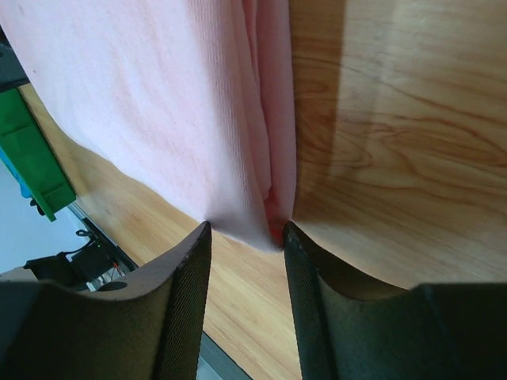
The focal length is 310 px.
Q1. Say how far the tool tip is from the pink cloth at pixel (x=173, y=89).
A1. 7.2 cm

